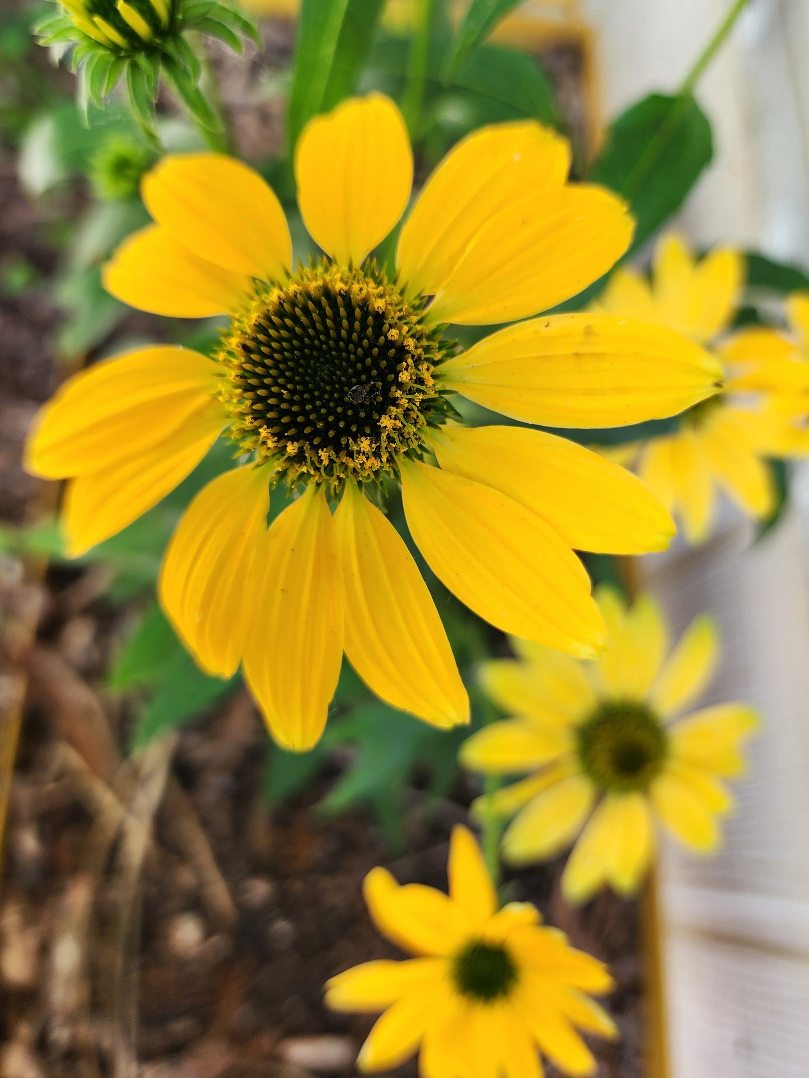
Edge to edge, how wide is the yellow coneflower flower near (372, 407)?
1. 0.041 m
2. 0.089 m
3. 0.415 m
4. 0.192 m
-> 2.
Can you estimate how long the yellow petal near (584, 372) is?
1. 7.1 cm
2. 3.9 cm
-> 2.
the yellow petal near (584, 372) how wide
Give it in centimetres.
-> 1.5 cm.
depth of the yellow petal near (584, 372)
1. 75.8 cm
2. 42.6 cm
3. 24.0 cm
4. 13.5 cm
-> 4.
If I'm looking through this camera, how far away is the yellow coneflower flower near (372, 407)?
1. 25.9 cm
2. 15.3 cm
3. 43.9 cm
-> 2.
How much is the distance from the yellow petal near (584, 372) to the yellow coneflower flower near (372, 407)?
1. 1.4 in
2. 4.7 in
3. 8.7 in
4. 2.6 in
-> 1.
